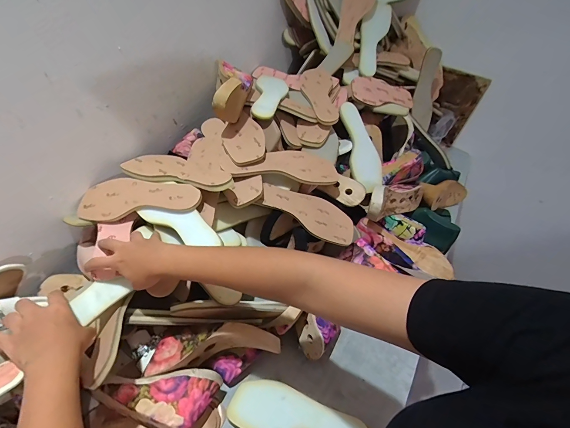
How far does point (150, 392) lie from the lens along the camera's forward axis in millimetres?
454

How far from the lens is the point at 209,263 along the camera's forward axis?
37.0 cm

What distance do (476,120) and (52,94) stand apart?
1143 mm

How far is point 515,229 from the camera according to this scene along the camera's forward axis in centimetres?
147.3

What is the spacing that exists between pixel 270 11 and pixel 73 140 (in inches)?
26.46

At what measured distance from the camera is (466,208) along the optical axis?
146.4 centimetres

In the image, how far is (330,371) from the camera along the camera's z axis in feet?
1.838

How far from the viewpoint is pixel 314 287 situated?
0.322m

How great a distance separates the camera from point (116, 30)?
0.483 metres

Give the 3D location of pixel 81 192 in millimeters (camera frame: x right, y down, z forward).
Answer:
(-381, -40, 546)

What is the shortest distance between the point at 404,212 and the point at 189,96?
1.915 feet

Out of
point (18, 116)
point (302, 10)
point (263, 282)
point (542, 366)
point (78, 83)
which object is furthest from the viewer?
point (302, 10)

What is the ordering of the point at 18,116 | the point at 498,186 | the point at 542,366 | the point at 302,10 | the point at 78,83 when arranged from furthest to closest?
1. the point at 498,186
2. the point at 302,10
3. the point at 78,83
4. the point at 18,116
5. the point at 542,366

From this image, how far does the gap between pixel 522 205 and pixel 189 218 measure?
1526 millimetres

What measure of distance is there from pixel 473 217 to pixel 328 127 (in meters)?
1.192

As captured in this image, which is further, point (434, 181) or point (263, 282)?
point (434, 181)

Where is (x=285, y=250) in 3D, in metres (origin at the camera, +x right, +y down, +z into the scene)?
(0.001, 0.046, 0.361)

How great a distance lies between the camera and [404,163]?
2.328 ft

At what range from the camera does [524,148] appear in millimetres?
1073

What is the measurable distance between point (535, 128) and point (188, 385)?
125.3 cm

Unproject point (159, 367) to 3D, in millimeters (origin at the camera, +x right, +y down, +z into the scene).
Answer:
(-203, 250, 474)

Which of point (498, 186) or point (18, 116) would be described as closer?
point (18, 116)

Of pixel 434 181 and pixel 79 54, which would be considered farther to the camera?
pixel 434 181
